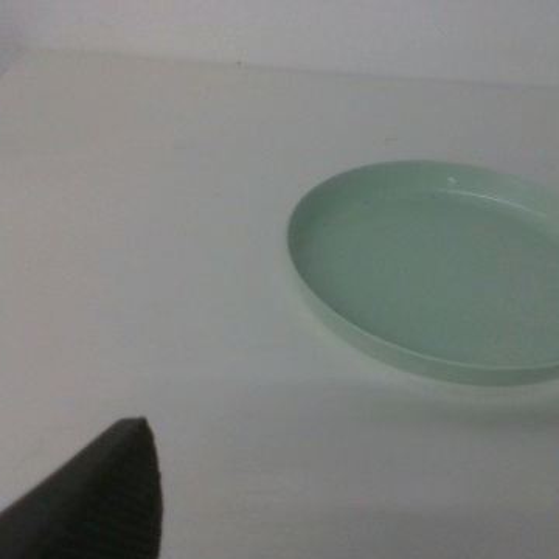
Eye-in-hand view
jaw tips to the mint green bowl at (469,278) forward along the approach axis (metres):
0.248
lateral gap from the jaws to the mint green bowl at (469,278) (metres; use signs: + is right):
0.061
